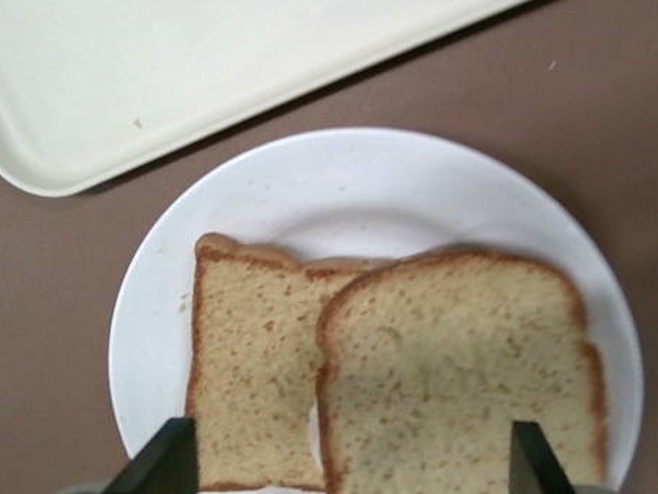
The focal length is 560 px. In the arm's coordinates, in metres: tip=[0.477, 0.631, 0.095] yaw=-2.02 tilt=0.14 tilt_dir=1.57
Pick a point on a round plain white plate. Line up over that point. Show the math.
Round plain white plate: pixel (355, 190)
Going straight down, the gripper lands at: (379, 377)
Offset right in the image ≈ -0.014 m
Offset up in the image ≈ 0.065 m
Image right, in the arm's axes = (cos(yaw), sin(yaw)) = (cos(-2.02), sin(-2.02)) = (-0.434, -0.901)
Image up, in the arm's axes = (-sin(yaw), cos(yaw)) = (0.901, -0.434)
Move = offset right × image right + offset up × image up = -0.014 × (-0.434, -0.901) + 0.065 × (0.901, -0.434) = (0.065, -0.016) m
New position = tip + move = (0.477, 0.631) + (0.065, -0.016) = (0.542, 0.615) m
Length of the move = √(0.065² + (-0.016)²) = 0.067 m
Lined up before moving (within 0.02 m)? 0.067 ≥ 0.02, so no
